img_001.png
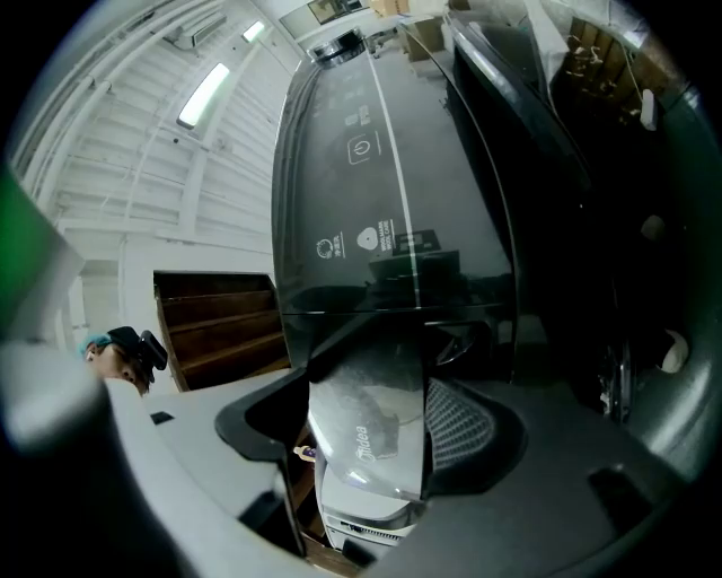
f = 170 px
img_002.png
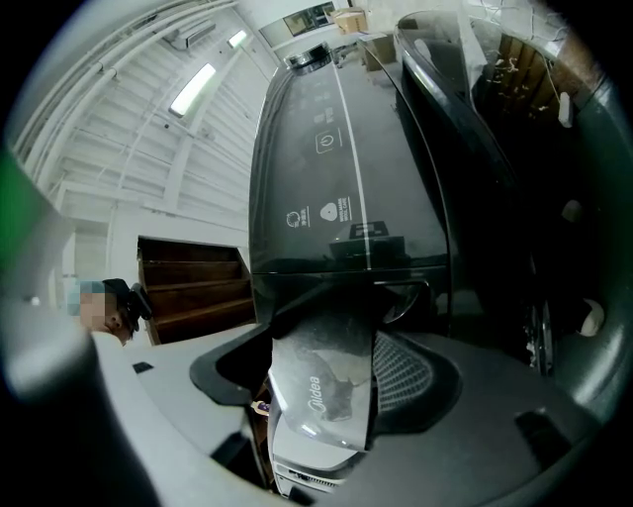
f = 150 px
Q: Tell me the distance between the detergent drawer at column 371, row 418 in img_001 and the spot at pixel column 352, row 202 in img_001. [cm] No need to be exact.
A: 12 cm
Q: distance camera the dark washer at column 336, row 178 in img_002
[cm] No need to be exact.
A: 8 cm
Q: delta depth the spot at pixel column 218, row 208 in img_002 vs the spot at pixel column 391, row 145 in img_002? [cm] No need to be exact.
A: 175 cm
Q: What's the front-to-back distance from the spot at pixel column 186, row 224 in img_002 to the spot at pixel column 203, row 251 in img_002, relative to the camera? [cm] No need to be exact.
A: 32 cm
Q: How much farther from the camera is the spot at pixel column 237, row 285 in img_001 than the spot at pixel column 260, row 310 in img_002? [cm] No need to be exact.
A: 149 cm
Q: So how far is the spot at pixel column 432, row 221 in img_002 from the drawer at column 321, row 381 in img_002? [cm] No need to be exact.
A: 12 cm
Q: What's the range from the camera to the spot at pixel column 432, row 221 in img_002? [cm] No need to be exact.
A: 6 cm
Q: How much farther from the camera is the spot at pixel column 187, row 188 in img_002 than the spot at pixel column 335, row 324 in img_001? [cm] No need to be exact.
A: 129 cm
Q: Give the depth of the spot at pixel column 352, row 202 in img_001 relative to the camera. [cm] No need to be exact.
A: 8 cm
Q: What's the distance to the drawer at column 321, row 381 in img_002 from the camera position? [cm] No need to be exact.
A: 9 cm
